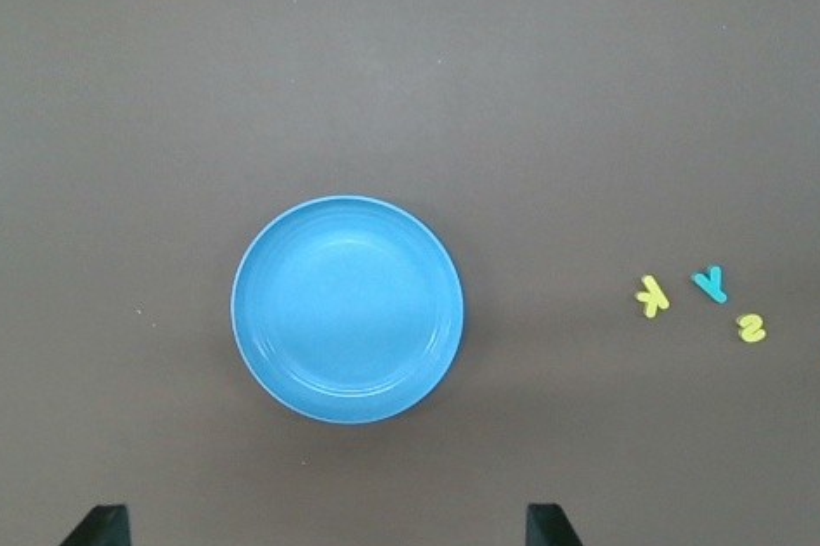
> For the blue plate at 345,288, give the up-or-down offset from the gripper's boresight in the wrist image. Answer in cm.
up by 0.5 centimetres
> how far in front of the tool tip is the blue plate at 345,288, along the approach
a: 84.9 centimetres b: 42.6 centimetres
b
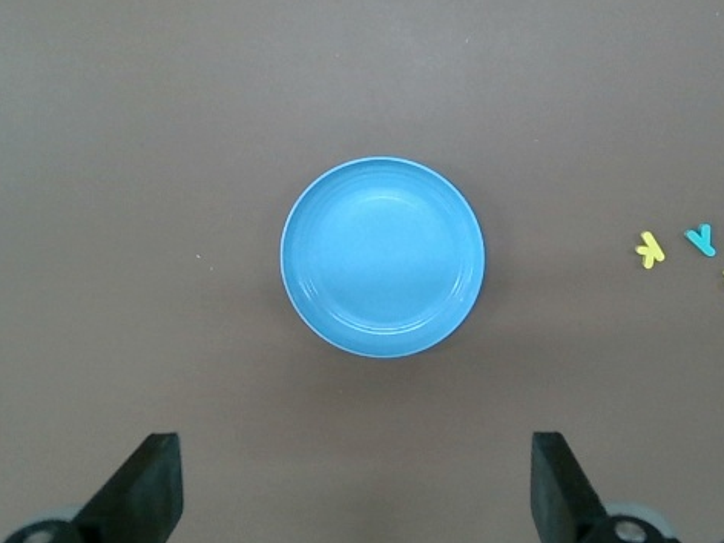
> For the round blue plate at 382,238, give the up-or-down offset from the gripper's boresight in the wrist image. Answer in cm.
up by 0.8 centimetres
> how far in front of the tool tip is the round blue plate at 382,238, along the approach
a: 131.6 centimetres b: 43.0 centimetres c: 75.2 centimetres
b
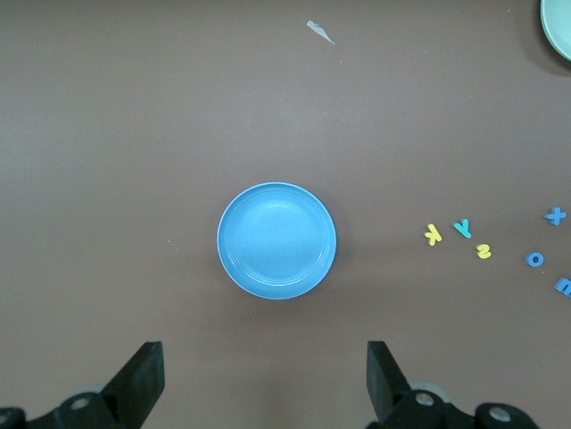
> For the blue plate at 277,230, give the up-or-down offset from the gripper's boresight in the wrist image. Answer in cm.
up by 0.5 centimetres
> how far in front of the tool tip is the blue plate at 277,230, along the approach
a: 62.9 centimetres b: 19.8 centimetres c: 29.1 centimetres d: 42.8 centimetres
d
